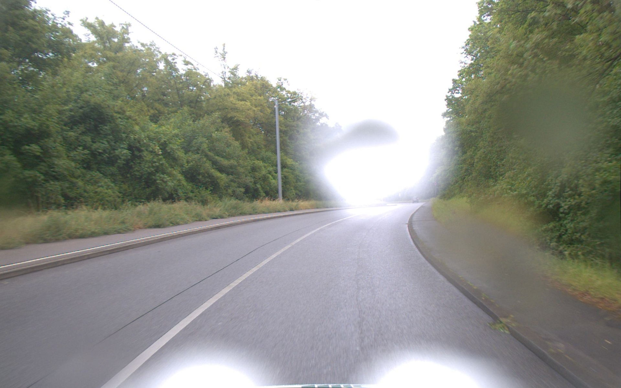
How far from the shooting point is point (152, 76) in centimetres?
4658

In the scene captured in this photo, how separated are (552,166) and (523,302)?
631cm

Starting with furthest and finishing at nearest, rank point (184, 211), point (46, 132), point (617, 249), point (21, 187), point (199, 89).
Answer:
point (199, 89)
point (184, 211)
point (46, 132)
point (21, 187)
point (617, 249)

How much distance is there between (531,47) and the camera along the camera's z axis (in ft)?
26.9

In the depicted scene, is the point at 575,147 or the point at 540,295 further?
the point at 575,147

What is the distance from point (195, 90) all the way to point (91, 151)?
21090 millimetres

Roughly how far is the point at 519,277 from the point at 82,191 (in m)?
18.5

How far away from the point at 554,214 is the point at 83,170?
766 inches

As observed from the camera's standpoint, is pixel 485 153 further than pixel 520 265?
Yes

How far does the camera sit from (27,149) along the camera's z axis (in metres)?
18.9

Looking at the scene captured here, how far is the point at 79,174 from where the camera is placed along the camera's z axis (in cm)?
2309

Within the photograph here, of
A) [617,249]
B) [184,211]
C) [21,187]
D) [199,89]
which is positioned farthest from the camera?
[199,89]

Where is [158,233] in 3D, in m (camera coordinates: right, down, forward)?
(-5.21, 1.36, 17.36)

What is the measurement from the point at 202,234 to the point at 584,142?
494 inches

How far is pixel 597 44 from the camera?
27.5ft

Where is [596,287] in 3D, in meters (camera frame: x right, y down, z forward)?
(3.86, 1.27, 7.17)

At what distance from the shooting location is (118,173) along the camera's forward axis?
2507 centimetres

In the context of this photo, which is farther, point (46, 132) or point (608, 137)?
point (46, 132)

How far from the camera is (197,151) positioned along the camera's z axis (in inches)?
1281

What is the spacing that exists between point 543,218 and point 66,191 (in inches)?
688

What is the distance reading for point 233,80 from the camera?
5243cm

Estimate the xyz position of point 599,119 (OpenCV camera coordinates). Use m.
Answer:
(5.30, -1.27, 9.76)

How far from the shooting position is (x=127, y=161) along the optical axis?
25.8 metres
